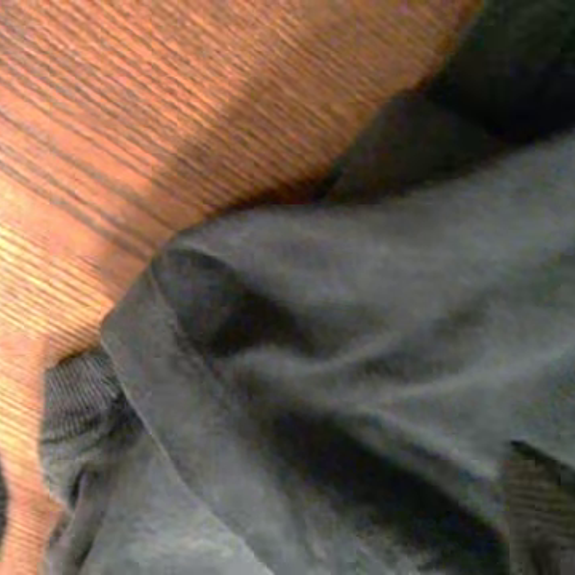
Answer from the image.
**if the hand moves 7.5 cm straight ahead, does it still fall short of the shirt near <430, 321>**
no

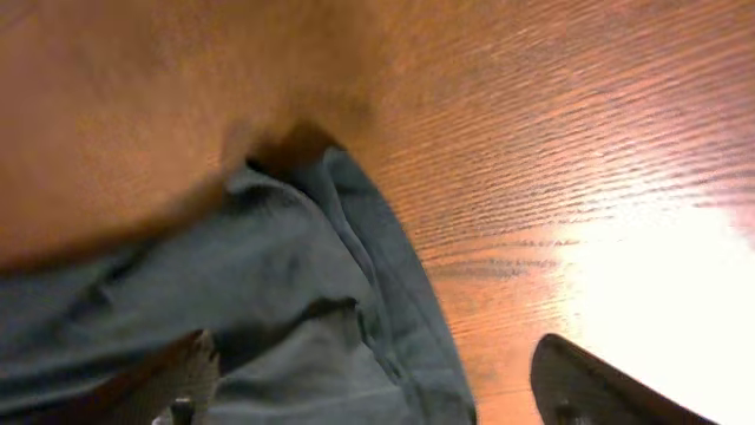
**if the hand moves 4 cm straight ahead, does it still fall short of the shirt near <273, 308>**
yes

